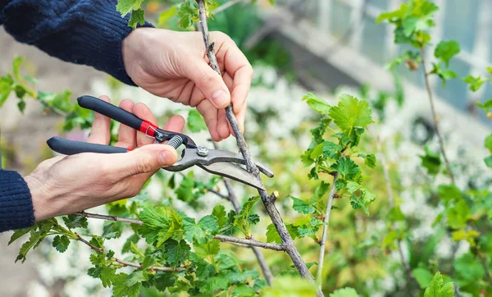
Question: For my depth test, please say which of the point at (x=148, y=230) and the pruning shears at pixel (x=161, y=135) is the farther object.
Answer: The pruning shears at pixel (x=161, y=135), by depth.

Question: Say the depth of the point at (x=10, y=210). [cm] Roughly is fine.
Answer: 74 centimetres or so.

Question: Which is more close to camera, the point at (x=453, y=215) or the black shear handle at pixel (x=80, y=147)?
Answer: The black shear handle at pixel (x=80, y=147) is nearer the lens.

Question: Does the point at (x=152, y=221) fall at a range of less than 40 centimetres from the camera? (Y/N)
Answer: N.

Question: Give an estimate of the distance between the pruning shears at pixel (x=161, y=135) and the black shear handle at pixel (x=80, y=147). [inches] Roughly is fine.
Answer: Close to 3 inches.

